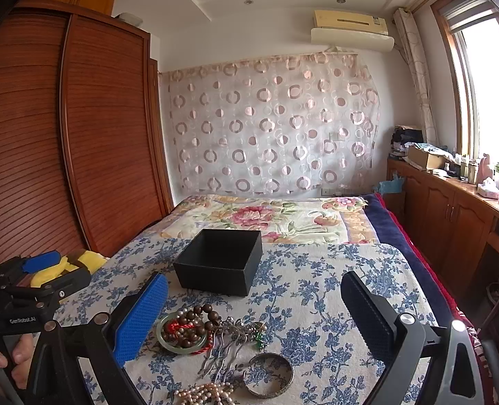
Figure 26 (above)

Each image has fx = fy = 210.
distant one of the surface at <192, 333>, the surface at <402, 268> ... The surface at <402, 268>
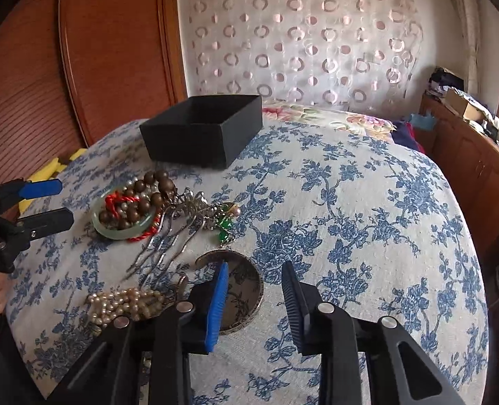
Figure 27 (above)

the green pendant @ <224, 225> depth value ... 176 millimetres
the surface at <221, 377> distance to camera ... 92 millimetres
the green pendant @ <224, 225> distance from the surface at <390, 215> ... 159 millimetres
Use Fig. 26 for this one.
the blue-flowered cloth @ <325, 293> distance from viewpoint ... 304 millimetres
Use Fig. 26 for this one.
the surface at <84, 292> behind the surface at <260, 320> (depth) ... 57 millimetres
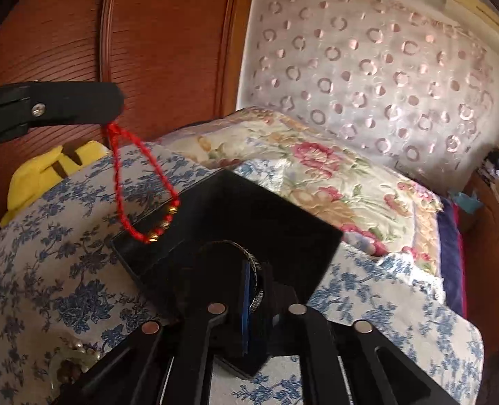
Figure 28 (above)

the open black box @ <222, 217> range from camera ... 216 millimetres
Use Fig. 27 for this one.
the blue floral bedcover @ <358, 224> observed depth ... 172 millimetres
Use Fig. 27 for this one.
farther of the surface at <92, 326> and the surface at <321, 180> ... The surface at <321, 180>
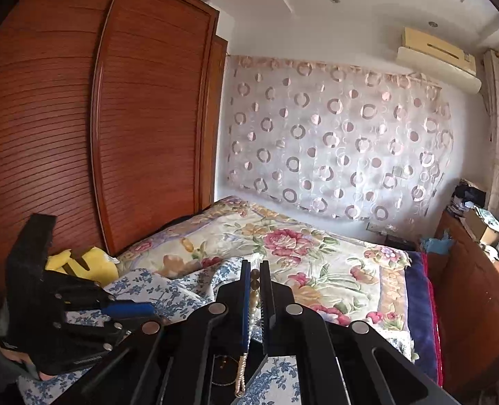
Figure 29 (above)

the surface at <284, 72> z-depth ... 1793 millimetres
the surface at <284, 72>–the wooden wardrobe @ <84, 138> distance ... 1835 millimetres
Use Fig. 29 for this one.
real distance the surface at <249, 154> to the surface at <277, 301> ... 2218 millimetres
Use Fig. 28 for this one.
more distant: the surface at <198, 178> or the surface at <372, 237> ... The surface at <372, 237>
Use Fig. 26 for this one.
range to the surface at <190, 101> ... 2129 millimetres
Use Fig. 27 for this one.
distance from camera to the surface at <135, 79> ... 935 millimetres
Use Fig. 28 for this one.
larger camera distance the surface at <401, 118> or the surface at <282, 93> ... The surface at <282, 93>
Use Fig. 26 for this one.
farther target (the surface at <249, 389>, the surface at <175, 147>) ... The surface at <175, 147>
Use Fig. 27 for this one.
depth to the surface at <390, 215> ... 175 millimetres
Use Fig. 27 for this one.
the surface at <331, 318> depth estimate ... 65 millimetres
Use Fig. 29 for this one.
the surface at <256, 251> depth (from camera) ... 1068 millimetres
